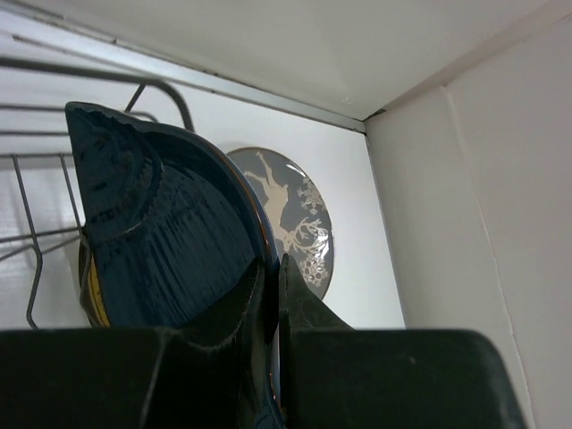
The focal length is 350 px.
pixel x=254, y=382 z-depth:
7.4 cm
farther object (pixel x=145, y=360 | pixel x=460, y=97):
pixel x=460, y=97
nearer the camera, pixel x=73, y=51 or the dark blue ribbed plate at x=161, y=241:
the dark blue ribbed plate at x=161, y=241
